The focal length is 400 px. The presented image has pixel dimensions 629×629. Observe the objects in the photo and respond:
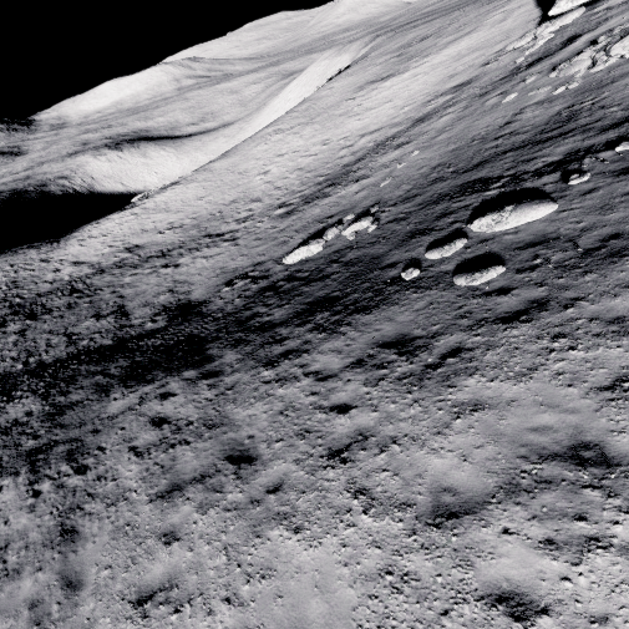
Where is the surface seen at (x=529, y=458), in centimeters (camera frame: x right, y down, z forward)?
(290, 196, 566)

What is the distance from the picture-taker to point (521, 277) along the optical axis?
8837 millimetres

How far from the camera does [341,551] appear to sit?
5862mm

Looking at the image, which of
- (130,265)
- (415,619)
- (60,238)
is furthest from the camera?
(60,238)

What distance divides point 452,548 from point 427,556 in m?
0.33

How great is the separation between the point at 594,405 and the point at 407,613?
372 cm

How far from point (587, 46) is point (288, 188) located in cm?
1952

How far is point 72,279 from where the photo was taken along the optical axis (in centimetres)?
3329

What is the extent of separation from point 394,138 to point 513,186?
16.1 m

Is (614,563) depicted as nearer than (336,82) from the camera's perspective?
Yes

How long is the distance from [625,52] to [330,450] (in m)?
19.5

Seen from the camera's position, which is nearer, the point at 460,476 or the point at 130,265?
the point at 460,476

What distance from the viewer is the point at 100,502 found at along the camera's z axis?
952 cm

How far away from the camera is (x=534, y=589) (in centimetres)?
458

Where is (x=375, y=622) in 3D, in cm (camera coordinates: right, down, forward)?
(73, 378, 502)

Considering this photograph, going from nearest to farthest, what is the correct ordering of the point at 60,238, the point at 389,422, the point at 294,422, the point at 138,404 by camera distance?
the point at 389,422
the point at 294,422
the point at 138,404
the point at 60,238

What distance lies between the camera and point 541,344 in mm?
7050

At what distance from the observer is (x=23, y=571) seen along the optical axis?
8.72 metres

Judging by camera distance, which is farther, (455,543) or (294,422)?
(294,422)

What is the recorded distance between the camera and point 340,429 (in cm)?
773

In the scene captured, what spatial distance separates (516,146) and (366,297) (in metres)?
9.27

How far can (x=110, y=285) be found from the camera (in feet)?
96.9

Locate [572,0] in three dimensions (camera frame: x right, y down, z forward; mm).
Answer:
(14759, -18139, 23839)
